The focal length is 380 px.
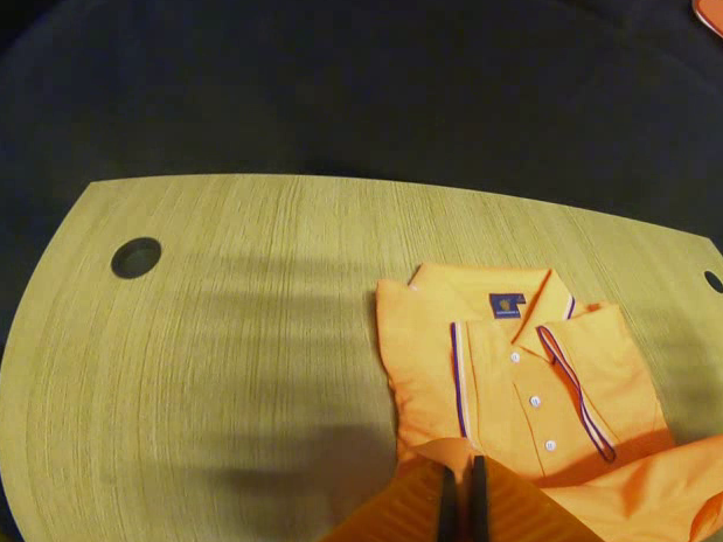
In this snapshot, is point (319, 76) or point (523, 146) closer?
point (319, 76)

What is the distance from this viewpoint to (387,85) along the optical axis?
0.321m

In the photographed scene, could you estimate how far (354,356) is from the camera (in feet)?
0.942

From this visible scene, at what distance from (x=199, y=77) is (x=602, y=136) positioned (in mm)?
449

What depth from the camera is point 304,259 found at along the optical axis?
0.356m

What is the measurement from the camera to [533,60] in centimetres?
28.4

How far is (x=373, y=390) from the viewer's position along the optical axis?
267mm

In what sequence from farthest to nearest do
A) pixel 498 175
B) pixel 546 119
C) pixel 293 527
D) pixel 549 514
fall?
pixel 498 175, pixel 546 119, pixel 293 527, pixel 549 514

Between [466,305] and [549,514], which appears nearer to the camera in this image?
[549,514]

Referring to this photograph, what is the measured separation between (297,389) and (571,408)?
0.735 feet

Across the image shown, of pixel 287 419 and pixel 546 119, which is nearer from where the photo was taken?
pixel 287 419

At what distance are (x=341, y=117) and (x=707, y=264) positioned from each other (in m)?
0.648

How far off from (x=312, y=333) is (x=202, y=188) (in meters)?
0.260

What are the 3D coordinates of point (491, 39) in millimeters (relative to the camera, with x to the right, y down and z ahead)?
(97, -247, 268)

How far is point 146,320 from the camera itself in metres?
0.292

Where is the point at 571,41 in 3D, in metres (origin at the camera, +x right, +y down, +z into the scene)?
(0.175, -0.263, 0.255)

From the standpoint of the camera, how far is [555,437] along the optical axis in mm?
236

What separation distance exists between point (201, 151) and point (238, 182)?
0.234 ft

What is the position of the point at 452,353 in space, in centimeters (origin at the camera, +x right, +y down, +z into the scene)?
(7.1, 7.5, 28.4)

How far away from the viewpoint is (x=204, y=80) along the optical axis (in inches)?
11.33

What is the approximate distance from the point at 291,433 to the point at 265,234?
22.2 centimetres

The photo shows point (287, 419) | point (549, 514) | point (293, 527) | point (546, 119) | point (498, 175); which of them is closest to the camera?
point (549, 514)

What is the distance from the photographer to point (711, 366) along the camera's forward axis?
29.5 cm
